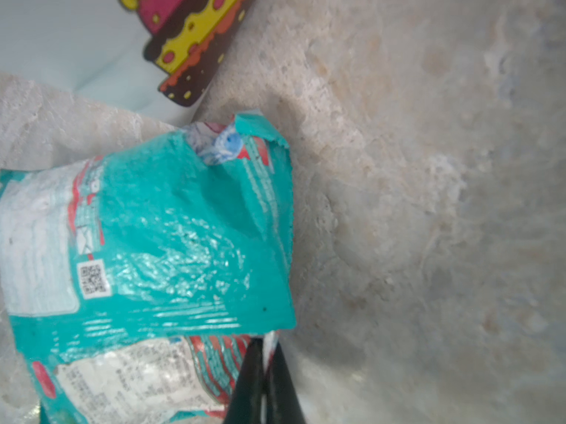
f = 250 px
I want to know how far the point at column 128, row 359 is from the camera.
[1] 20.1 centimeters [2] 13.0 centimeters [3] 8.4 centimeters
3
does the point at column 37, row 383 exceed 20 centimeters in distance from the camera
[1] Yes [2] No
2
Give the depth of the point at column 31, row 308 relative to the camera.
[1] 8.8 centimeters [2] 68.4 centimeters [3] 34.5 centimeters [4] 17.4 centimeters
1
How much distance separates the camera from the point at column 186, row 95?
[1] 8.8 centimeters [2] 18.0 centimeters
1
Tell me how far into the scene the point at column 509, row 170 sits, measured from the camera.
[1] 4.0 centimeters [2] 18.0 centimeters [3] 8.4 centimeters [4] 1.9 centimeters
3
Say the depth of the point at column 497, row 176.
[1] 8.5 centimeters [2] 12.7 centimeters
1
